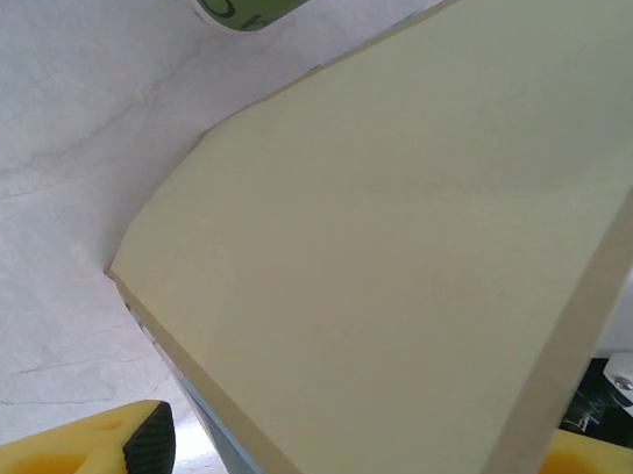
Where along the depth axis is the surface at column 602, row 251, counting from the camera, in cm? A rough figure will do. ~6 centimetres.
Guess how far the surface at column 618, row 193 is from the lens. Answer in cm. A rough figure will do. ~6 centimetres.
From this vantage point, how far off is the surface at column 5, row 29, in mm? ~237 millimetres.
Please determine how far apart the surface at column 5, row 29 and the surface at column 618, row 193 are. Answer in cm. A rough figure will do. ~29 centimetres.
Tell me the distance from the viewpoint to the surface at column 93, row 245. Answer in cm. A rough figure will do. ~26 centimetres.
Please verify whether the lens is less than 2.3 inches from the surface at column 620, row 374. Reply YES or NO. NO.
